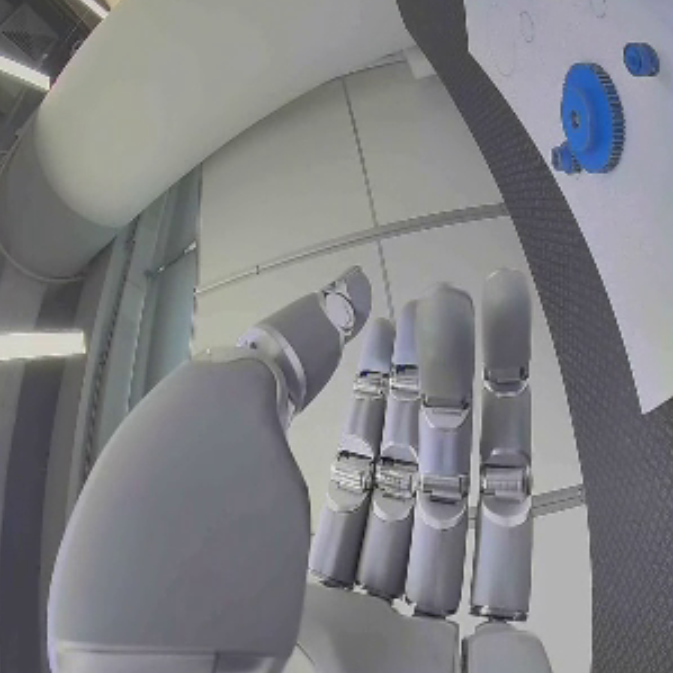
Between the surface at <244, 165> and the surface at <86, 163>, the one more in the foreground is the surface at <86, 163>.
The surface at <25, 422> has a depth from the camera of 107 cm.
Comparing how far the surface at <244, 109> and the surface at <79, 257> are from the camera, the nearer is the surface at <244, 109>.
The surface at <280, 133> sits 169 cm from the camera.
